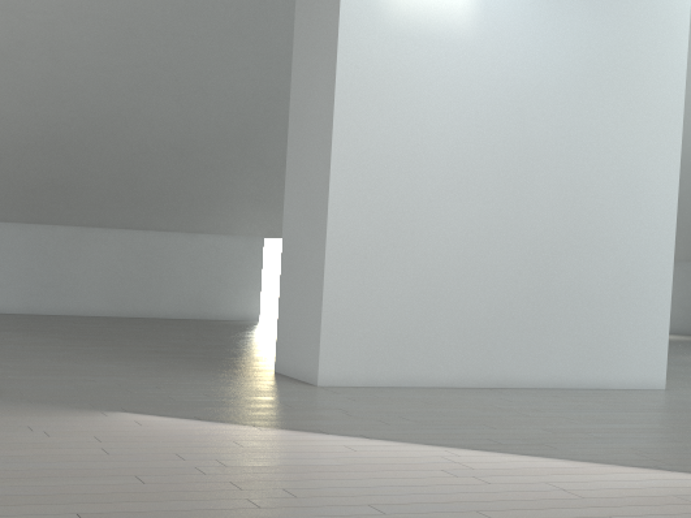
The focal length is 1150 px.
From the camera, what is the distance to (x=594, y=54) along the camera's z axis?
26.0ft

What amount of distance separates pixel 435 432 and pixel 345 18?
109 inches

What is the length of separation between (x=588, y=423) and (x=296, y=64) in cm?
303

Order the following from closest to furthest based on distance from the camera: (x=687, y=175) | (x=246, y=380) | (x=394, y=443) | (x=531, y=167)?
(x=394, y=443)
(x=246, y=380)
(x=531, y=167)
(x=687, y=175)

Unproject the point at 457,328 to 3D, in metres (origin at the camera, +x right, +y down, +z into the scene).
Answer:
(0.71, 0.45, 7.54)

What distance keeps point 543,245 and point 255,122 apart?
152 inches

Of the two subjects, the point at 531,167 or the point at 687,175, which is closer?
the point at 531,167

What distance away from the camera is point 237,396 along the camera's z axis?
641 centimetres

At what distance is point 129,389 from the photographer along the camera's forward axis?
20.9ft

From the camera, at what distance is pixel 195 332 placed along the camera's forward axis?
10452 mm

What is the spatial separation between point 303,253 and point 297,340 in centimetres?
56

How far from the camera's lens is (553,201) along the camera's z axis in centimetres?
782

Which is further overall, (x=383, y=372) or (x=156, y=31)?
(x=156, y=31)

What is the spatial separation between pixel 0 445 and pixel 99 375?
2416mm

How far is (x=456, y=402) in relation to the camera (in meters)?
6.79

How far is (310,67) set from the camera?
24.4 feet

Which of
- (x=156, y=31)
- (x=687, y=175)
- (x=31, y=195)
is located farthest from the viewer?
(x=687, y=175)

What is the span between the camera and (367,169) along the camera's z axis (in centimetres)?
722

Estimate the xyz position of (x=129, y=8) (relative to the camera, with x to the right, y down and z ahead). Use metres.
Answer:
(-1.75, -2.03, 9.23)

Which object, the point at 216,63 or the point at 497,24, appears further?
the point at 216,63

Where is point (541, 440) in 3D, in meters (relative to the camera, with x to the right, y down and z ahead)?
(0.93, 0.87, 5.62)

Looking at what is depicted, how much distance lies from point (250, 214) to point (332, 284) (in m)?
4.97

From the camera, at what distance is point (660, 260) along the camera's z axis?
8.22 metres
